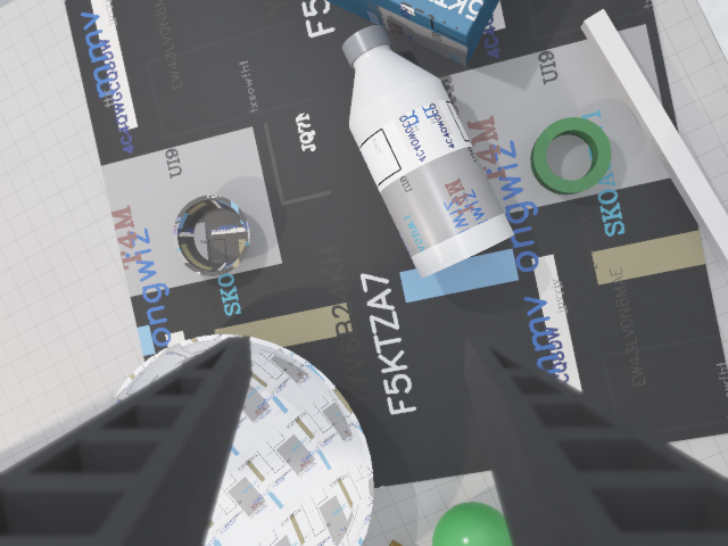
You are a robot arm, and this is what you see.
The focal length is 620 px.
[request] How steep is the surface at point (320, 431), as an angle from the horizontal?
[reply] about 35°
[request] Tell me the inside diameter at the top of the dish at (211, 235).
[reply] about 5.1 cm
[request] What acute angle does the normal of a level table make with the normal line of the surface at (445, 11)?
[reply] about 0°
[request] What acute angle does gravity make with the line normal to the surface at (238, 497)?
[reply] about 0°
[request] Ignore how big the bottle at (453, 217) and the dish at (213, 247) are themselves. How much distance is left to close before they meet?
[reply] about 9.3 cm
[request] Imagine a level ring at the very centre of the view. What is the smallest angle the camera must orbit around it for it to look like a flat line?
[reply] about 80°
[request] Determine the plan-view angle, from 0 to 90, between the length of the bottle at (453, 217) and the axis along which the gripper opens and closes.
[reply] about 64°
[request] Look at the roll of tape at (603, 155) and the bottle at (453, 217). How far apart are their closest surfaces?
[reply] about 3.2 cm
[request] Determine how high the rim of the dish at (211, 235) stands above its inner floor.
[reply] about 1.6 cm
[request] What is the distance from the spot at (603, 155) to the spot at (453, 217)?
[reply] about 11.2 cm
